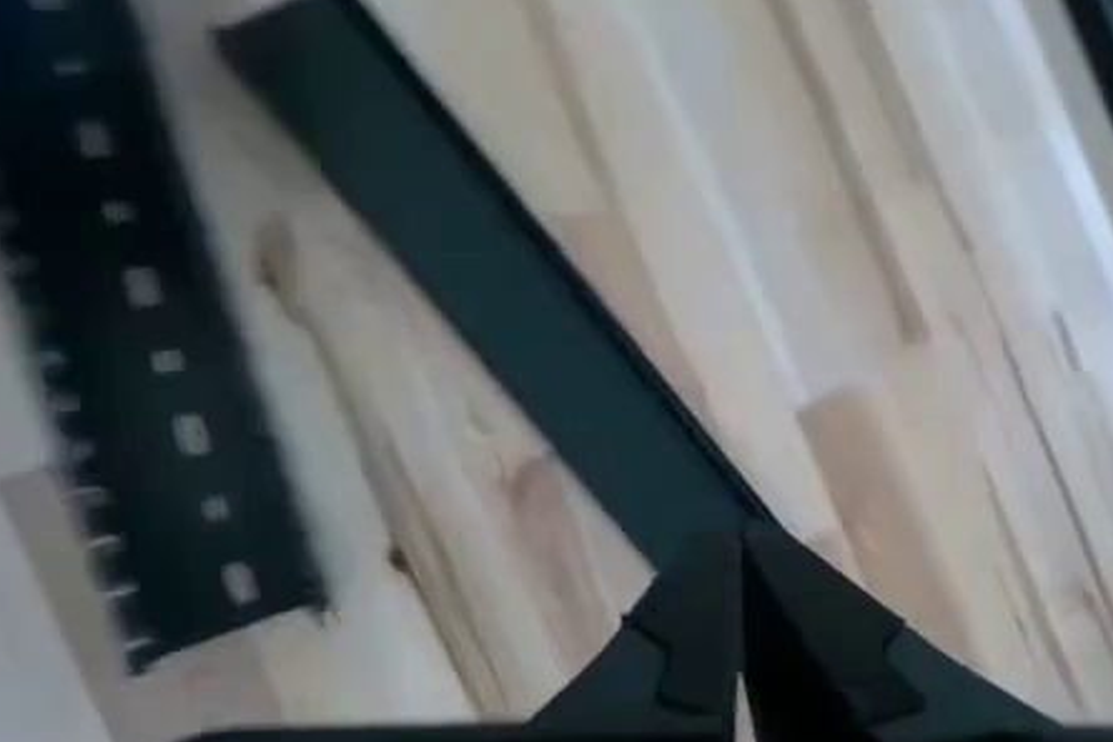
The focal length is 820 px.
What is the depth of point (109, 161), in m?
0.262
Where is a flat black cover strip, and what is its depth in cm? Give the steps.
Position in the image: (485, 271)
Opposite edges: (445, 315), (545, 232)
Apparent span = sqrt((545 - 445)^2 + (315 - 232)^2) = 130 px
True span: about 5.1 cm
Depth = focal length * true span / apparent span = 820 * 5.1 / 130 = 32.2 cm
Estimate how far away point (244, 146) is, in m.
0.280
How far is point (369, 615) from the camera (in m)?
0.273
